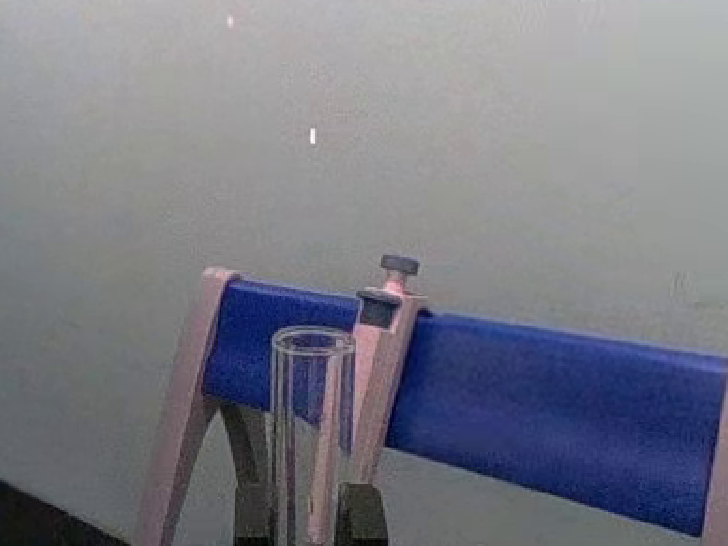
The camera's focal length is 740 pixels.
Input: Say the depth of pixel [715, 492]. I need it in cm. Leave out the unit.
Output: 28.6
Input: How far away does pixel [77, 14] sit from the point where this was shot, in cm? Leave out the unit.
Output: 64.0
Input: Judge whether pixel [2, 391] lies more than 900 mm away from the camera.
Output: nope
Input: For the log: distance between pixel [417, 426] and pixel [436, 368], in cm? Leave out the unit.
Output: 2.9
